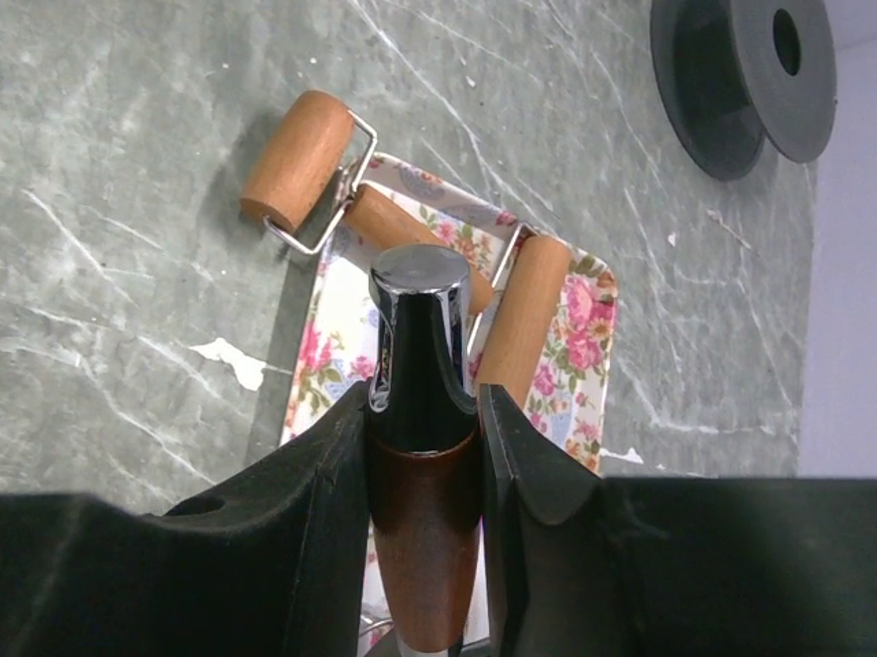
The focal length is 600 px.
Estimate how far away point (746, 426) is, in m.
0.542
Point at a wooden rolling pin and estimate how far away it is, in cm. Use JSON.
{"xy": [514, 345], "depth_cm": 32.0}
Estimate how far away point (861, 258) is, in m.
0.626
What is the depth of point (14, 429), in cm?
20.9
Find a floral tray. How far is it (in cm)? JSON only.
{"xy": [478, 229], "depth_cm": 34.7}
